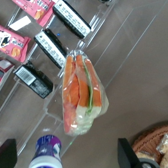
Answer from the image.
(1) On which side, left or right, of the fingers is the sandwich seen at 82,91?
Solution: Right.
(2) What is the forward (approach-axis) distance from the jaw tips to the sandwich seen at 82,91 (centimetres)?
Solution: About 7.7 centimetres.
